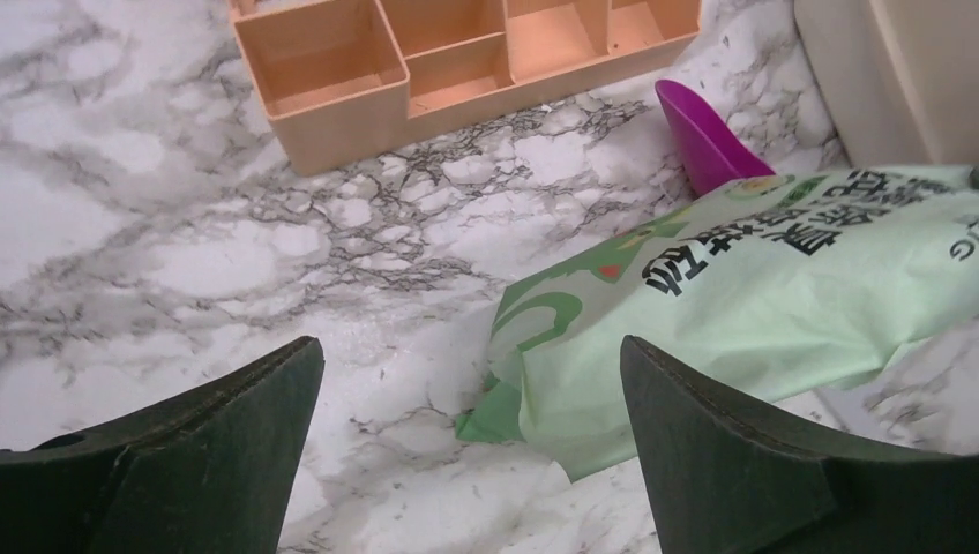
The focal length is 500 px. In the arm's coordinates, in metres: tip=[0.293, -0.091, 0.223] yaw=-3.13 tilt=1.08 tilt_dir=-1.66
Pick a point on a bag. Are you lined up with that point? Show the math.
Bag: pixel (793, 279)
Spot straight below the gripper: (425, 369)
Error right in the image: about 0.125 m
Error up in the image: about 0.026 m
Image right, in the arm's axes = (cos(yaw), sin(yaw)) = (cos(-3.13), sin(-3.13)) = (-1.000, -0.012)
Image up, in the arm's axes = (-sin(yaw), cos(yaw)) = (0.012, -1.000)
Move = error right * image right + error up * image up = 0.125 * (-1.000, -0.012) + 0.026 * (0.012, -1.000) = (-0.125, -0.028) m
Target = tip + move = (0.293, -0.091) + (-0.125, -0.028) = (0.168, -0.119) m
Length of the move = sqrt((-0.125)^2 + (-0.028)^2) = 0.128 m
Lined up (within 0.02 m)? 0.128 >= 0.02, so no
